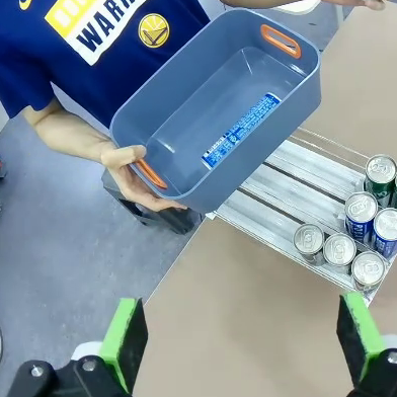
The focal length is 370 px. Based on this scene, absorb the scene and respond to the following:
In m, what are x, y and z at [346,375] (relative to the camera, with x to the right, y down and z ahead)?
(0.252, 0.318, 0.559)

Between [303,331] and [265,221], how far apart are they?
0.231 meters

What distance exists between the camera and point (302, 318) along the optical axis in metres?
0.629

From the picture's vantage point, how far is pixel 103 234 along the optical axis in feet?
6.610

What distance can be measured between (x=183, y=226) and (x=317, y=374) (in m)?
1.224

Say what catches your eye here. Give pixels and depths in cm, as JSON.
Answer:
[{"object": "dispenser", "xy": [274, 201], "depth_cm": 72.8}]

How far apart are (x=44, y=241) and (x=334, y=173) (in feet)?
6.489

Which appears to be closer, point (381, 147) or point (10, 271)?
point (381, 147)

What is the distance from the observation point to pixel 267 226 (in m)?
0.715

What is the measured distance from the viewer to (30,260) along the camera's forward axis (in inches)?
85.31

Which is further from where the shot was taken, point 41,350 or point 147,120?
point 41,350

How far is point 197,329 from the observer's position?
70.2cm

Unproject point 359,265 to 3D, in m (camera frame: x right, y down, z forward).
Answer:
(0.240, 0.103, 0.505)

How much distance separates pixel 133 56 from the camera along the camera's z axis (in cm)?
63.2

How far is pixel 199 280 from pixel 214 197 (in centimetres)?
29.3

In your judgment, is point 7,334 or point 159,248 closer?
point 159,248

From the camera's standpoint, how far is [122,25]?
58.8cm

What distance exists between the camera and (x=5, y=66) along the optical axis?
1.815ft
